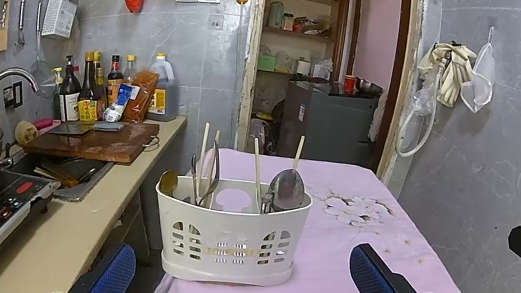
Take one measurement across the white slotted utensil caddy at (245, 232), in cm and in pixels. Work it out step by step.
Actual size ≈ 17.4 cm
Edge pixels: (161, 226), (300, 236)
Apparent size = √((300 − 161)² + (236 − 226)²) = 139 px
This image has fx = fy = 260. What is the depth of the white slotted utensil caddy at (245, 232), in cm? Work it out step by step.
Depth = focal length × actual size / apparent size = 260 × 17.4 / 139 = 32.5 cm
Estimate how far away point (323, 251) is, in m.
0.411
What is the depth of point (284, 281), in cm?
34.3
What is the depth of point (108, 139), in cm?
64.3
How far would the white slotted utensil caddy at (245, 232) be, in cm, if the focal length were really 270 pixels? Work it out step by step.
Depth = focal length × actual size / apparent size = 270 × 17.4 / 139 = 33.8 cm
